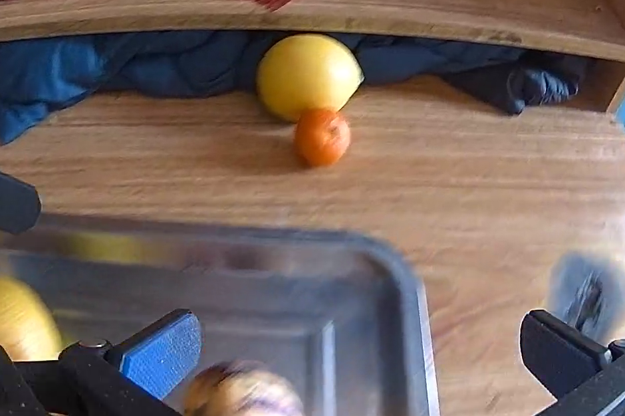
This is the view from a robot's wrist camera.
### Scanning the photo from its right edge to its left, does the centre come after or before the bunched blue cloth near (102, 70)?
Before.

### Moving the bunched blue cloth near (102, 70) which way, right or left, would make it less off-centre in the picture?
Right.

